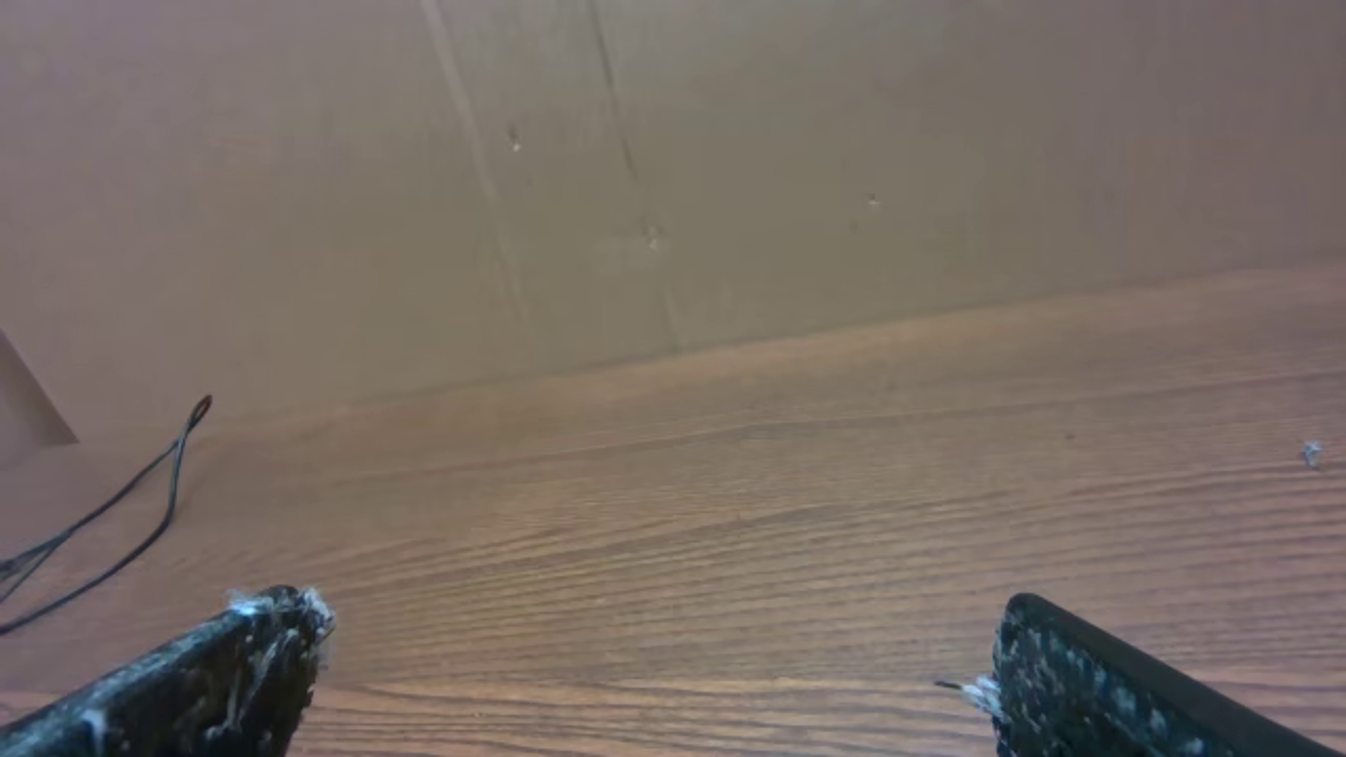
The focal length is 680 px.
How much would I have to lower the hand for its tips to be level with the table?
about 18.7 centimetres
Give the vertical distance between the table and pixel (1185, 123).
about 11.9 centimetres
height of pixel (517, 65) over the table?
about 28.0 centimetres
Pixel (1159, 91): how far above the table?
about 14.6 centimetres
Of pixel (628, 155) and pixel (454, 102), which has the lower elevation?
pixel (628, 155)
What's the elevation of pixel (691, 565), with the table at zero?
about 0.0 centimetres
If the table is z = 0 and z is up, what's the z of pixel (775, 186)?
about 13.5 centimetres
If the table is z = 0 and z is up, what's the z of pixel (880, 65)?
about 21.0 centimetres
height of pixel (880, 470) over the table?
about 0.0 centimetres
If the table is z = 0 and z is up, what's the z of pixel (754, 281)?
about 5.6 centimetres
